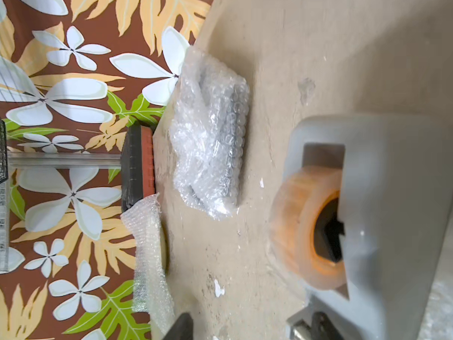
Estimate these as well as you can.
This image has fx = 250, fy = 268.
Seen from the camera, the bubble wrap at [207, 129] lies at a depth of 234 mm.
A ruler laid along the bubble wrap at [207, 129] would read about 156 mm.
